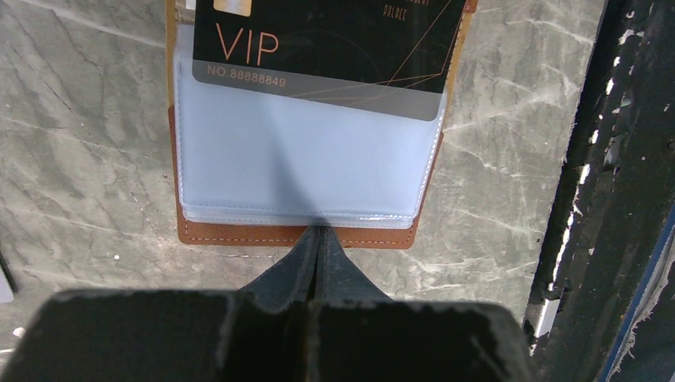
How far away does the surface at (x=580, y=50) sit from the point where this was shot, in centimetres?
14.0 centimetres.
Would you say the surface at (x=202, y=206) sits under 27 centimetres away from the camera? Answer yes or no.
Yes.
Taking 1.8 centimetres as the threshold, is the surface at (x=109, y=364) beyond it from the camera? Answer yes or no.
Yes.
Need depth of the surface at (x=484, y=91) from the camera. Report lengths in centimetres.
14.0 centimetres.
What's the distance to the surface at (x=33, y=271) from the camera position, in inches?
5.6 inches.
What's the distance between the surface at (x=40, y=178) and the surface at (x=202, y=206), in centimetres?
6.2 centimetres.
